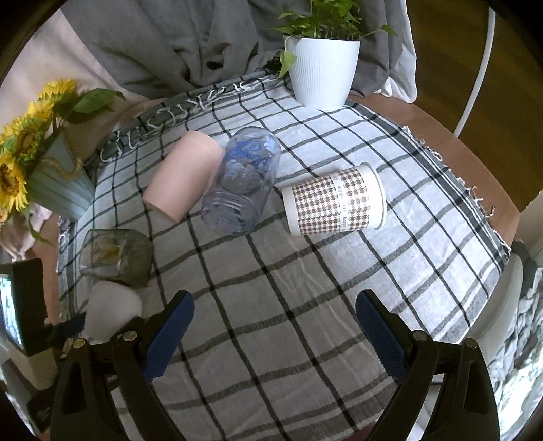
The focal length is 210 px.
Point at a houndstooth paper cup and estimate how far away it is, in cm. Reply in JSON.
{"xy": [334, 204], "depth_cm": 18.1}
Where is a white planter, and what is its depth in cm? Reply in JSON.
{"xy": [322, 71], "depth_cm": 26.9}
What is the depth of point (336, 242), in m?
0.221
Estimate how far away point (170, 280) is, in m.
0.215
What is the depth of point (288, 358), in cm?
16.9
